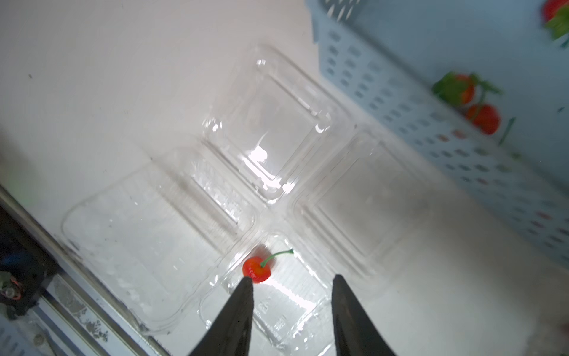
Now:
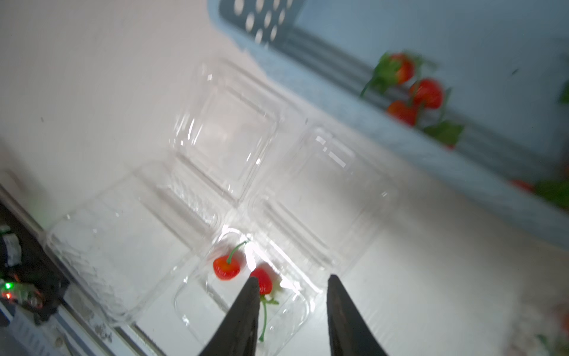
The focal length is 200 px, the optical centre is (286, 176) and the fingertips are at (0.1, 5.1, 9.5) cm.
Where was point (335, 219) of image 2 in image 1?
[375, 229]
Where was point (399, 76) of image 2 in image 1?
[462, 97]
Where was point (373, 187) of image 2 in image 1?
[414, 199]
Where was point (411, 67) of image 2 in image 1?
[473, 91]
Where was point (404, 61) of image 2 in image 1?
[469, 84]
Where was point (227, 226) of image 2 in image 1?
[261, 226]
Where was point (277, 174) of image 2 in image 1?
[319, 177]
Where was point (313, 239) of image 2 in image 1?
[351, 247]
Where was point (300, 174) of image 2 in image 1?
[342, 179]
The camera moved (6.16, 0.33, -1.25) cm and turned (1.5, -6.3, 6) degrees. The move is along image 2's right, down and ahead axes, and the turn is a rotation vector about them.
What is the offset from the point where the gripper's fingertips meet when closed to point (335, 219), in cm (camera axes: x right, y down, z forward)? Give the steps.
Match in image 1: (375, 229)
Lens distortion: small
Corrected for the turn = (375, 229) rotated by (-1.5, 6.3, -6) degrees = (409, 227)
Parallax in x = 409 - 335 = 74 px
Pixels from centre = 409 - 286 = 123 px
Depth = (focal length · move right - pixels from centre · move ahead) / parallax = (200 · 6.16 - 123 · (-1.25)) / 74 = (1232 - (-153.75)) / 74 = 1385.75 / 74 = 18.7 cm
Right of the camera ≈ 4.6 cm
Down from the camera ≈ 3.8 cm
Offset = (right, down, depth) - fingertips = (4.6, 3.8, 18.7) - (0.1, 5.1, 9.5) = (4.5, -1.3, 9.2) cm
If I closed now, would that point be between the fingertips? no
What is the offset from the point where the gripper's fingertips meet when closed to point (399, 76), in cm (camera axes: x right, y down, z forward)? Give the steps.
Match in image 1: (462, 97)
Lens distortion: small
Corrected for the turn = (462, 97) rotated by (-1.5, 6.3, -6) degrees = (492, 74)
Parallax in x = 492 - 399 = 93 px
Pixels from centre = 492 - 286 = 206 px
Depth = (focal length · move right - pixels from centre · move ahead) / parallax = (200 · 6.16 - 206 · (-1.25)) / 93 = (1232 - (-257.5)) / 93 = 1489.5 / 93 = 16.0 cm
Right of the camera ≈ 9.1 cm
Down from the camera ≈ -7.4 cm
Offset = (right, down, depth) - fingertips = (9.1, -7.4, 16.0) - (0.1, 5.1, 9.5) = (9.0, -12.5, 6.5) cm
If I closed now, would that point be between the fingertips? no
